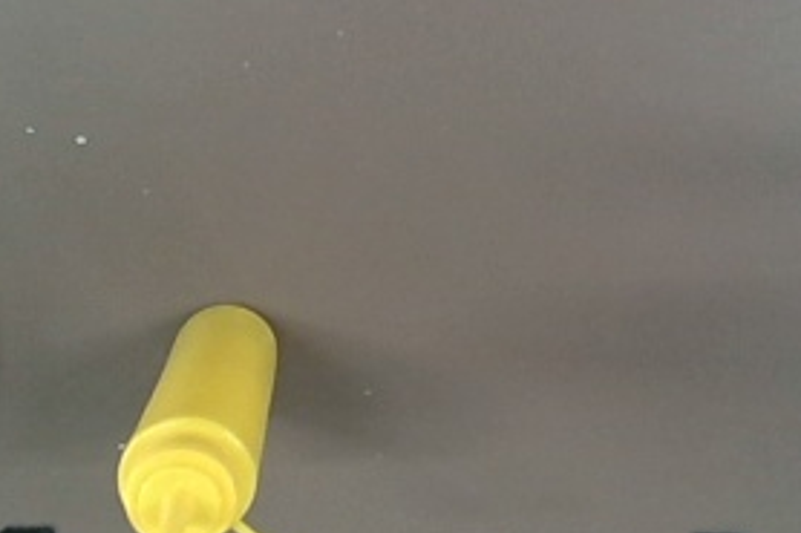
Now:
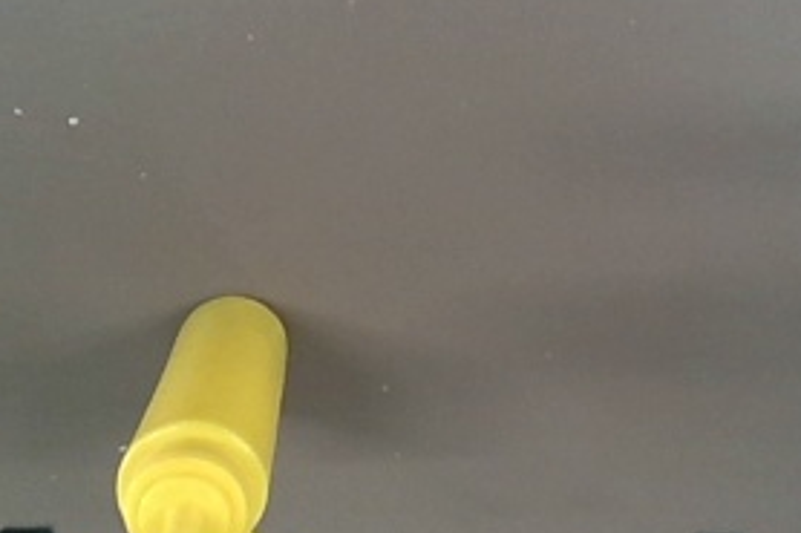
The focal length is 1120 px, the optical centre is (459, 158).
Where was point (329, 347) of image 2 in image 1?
[318, 353]
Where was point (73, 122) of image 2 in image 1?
[81, 141]
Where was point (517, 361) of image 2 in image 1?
[492, 369]
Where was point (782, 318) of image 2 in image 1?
[740, 331]
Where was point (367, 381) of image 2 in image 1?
[351, 386]
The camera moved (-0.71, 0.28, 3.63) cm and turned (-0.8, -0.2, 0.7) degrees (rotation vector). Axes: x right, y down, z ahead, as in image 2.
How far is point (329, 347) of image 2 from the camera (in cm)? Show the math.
Match in image 1: (318, 353)
Lens distortion: small
Without the rotation = (318, 353) rotated by (0.8, 0.2, -0.7) degrees = (325, 339)
Shift in y = 339 - 347 = -8 px, too small to triangulate
Estimated depth ≈ 49.1 cm
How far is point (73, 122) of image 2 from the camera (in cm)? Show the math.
Match in image 1: (81, 141)
Lens distortion: small
Without the rotation = (81, 141) rotated by (0.8, 0.2, -0.7) degrees = (85, 130)
Shift in x = 85 - 73 = 12 px
Pixels from centre = 85 - 459 = -374 px
Depth = (focal length · move right - pixels from centre · move ahead) / shift = (1120 · (-0.71) - (-374) · 3.63) / 12 = (-795.2 - (-1357.62)) / 12 = 562.42 / 12 = 46.9 cm
